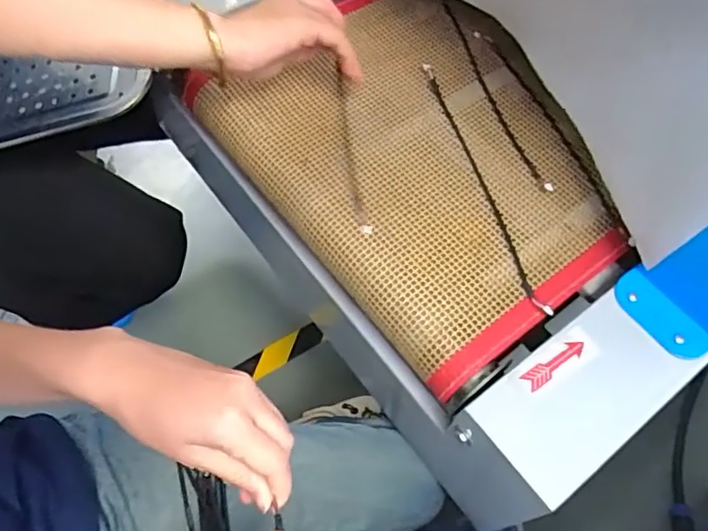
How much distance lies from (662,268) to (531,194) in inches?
5.01

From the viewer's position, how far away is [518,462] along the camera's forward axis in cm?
39.1

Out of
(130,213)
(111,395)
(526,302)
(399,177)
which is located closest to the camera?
(111,395)

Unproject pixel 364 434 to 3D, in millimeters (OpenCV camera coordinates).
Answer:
(11, 166, 567)

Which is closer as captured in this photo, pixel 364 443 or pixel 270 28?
pixel 270 28

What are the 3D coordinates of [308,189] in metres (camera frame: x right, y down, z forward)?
(-0.041, -0.070, 0.525)

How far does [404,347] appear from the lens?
46.8 cm

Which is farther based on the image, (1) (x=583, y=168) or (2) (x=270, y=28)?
(1) (x=583, y=168)

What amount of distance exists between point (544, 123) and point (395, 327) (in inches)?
10.40

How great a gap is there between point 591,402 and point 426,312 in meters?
0.136

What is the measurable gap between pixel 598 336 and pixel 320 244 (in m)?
0.237

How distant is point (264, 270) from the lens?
1.116m

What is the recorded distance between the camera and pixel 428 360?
45.3cm

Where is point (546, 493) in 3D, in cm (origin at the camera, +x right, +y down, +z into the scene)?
(12.7, 15.1, 38.0)

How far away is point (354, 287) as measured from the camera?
48.9 centimetres

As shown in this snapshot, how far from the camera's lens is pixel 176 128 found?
77.1 cm

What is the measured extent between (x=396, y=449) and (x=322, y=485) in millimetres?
84

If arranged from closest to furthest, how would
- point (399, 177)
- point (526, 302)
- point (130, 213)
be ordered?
point (526, 302)
point (399, 177)
point (130, 213)

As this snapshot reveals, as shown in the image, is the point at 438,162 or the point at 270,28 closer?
the point at 270,28

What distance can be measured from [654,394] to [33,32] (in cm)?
50.1

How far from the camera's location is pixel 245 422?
30.3 cm

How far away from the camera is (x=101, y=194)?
63.9 cm

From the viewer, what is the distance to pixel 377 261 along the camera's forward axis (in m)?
0.483
